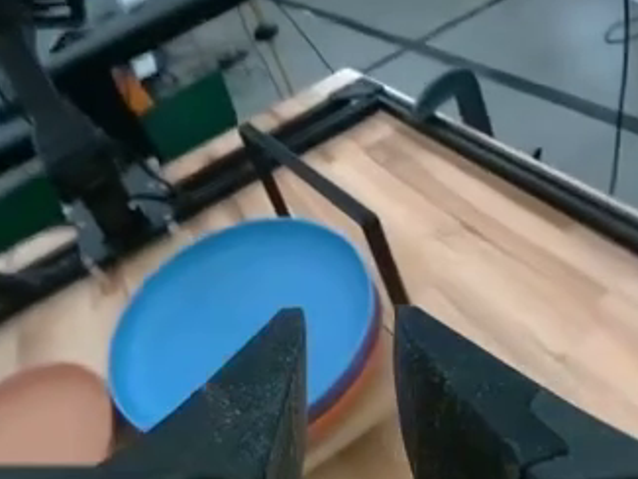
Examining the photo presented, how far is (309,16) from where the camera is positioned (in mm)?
4015

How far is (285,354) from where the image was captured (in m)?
0.086

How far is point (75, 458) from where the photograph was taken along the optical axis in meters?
0.430

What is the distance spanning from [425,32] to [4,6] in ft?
10.021

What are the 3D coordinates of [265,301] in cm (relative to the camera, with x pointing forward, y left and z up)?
(46.9, 3.9, -4.5)

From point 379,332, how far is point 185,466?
372 millimetres

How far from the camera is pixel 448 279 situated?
555 mm

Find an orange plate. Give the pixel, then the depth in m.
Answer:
(36, 423), 0.472 m

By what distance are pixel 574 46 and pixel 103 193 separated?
2388mm

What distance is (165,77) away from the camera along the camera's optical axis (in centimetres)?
169.7

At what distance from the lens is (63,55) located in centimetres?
112.4

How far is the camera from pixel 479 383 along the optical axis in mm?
77

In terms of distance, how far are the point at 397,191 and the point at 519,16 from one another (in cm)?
269.8

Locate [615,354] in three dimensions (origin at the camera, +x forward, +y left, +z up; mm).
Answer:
(443, -201, -78)

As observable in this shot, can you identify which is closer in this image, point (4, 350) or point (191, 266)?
point (191, 266)

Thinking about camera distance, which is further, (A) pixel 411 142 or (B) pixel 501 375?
(A) pixel 411 142

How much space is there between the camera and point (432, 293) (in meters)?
0.548

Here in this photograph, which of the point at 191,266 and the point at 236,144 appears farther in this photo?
the point at 236,144
